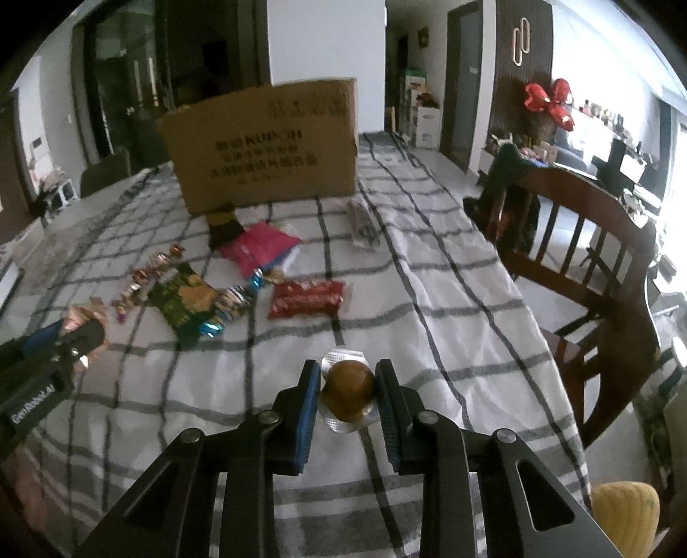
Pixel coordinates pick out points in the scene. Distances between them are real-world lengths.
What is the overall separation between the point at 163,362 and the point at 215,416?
0.209 feet

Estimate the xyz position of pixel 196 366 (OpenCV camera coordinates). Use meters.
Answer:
(-0.102, 0.048, 0.153)

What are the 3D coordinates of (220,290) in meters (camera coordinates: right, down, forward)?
(-0.106, -0.004, 0.204)

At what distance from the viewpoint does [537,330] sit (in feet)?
0.53

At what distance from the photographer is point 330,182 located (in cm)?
29.5

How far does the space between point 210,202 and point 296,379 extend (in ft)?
0.87

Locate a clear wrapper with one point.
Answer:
(347,389)

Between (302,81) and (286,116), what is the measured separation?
43 millimetres

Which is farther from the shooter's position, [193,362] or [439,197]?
[439,197]

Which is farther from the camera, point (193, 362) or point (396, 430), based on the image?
point (193, 362)

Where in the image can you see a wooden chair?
(593, 266)

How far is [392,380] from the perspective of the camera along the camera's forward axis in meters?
0.10

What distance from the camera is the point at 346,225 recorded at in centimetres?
26.5

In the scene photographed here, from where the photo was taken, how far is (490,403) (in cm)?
13.2

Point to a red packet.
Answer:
[307, 298]

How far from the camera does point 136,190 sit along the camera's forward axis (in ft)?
1.50

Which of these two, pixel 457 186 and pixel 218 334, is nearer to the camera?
pixel 218 334

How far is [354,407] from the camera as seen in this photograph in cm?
10.3

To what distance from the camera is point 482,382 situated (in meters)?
0.14

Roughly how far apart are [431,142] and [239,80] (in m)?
2.67
